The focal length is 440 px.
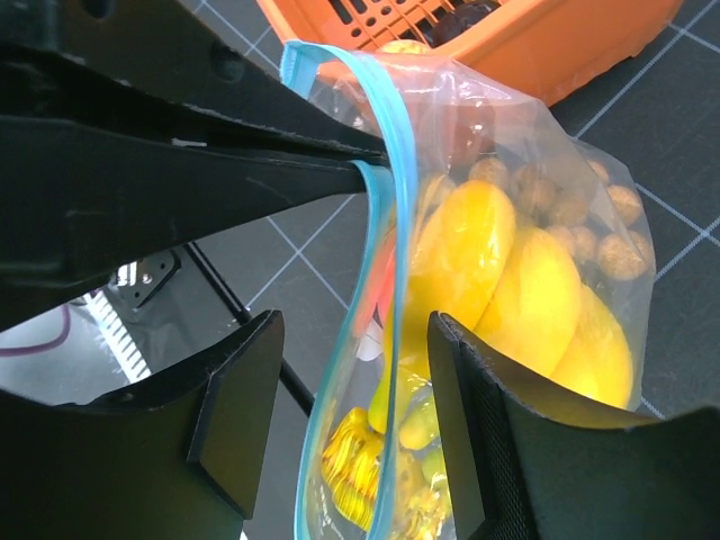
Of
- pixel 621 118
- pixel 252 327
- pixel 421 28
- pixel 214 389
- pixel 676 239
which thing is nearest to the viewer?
pixel 214 389

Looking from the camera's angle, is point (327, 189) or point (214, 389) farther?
point (327, 189)

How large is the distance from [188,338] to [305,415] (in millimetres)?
139

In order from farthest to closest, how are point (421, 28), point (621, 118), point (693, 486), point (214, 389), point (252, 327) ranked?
1. point (421, 28)
2. point (621, 118)
3. point (252, 327)
4. point (214, 389)
5. point (693, 486)

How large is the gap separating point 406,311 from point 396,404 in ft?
0.102

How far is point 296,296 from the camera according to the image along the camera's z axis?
1.270ft

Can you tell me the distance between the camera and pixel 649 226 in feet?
0.995

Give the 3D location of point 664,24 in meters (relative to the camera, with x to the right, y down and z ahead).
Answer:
(0.198, -0.161, 0.285)

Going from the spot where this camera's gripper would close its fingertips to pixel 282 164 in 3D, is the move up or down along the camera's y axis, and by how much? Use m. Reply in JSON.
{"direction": "up", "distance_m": 0.044}

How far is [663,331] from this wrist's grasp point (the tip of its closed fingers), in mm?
248

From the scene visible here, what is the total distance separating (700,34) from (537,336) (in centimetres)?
31.7

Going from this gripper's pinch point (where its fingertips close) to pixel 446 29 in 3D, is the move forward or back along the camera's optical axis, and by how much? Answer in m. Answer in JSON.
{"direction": "forward", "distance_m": 0.156}

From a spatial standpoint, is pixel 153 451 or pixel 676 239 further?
pixel 676 239

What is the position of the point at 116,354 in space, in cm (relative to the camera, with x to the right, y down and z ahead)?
(-24.8, 8.6, 44.1)

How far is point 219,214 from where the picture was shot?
96 millimetres

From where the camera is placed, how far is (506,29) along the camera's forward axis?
7.58 inches

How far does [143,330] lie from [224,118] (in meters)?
0.401

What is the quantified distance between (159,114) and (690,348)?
332mm

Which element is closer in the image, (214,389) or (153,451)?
(153,451)

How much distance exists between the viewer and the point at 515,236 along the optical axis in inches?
5.86

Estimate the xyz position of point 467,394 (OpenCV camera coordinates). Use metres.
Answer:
(0.023, 0.027, 0.096)

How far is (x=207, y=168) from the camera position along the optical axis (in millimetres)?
91

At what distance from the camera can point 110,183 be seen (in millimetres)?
70

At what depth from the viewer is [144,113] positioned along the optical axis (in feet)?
0.268

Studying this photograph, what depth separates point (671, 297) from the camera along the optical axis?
292mm

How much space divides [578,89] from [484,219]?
263mm

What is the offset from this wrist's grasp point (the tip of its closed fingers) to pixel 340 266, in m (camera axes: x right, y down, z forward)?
(-0.016, -0.021, 0.229)
